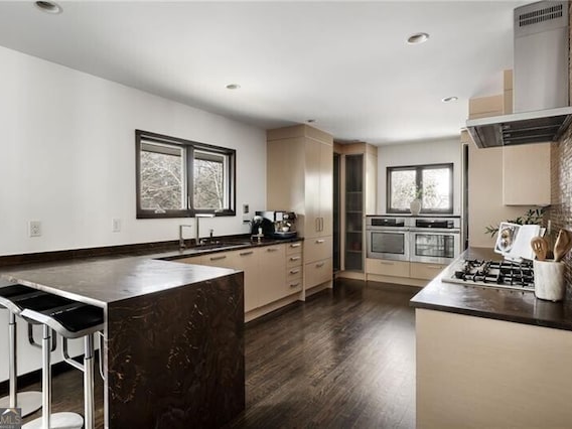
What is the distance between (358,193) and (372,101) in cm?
259

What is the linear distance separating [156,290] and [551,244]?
2.31 meters

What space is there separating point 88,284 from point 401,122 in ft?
13.3

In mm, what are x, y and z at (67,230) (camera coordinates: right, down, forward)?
(-1733, 124, 2625)

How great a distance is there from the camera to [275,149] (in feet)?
15.6

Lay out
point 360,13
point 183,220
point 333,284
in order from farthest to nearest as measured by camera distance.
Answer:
point 333,284
point 183,220
point 360,13

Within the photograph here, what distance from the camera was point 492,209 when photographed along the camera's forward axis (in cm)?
329

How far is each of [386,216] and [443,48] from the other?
347 centimetres

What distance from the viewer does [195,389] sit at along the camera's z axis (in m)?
1.73

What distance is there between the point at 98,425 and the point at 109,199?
5.74 ft

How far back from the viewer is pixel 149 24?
202 cm

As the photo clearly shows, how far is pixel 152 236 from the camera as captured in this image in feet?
10.8

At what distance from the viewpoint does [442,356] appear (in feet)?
4.51

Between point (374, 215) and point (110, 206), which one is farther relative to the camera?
point (374, 215)

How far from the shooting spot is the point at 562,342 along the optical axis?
1.17 metres

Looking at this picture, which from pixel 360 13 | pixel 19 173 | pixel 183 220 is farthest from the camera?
pixel 183 220

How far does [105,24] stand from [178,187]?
1820 millimetres

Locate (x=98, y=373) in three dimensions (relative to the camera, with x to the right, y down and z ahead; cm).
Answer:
(-143, 121, 252)

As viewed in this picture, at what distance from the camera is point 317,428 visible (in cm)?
188

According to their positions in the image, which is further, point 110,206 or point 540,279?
point 110,206

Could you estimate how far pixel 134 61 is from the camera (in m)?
2.53

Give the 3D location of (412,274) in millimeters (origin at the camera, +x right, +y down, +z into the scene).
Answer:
(1991, 946, 5301)

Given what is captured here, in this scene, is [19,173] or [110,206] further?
[110,206]
